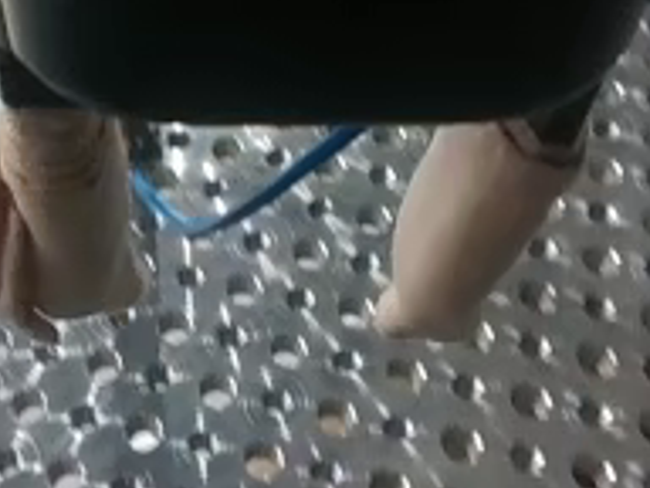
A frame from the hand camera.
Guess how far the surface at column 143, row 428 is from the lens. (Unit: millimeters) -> 236
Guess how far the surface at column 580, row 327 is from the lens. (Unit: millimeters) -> 257
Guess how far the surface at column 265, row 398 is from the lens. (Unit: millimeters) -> 243
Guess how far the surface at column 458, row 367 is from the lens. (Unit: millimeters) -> 249
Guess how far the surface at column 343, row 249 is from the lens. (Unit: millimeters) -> 266
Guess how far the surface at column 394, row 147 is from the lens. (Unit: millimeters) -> 285
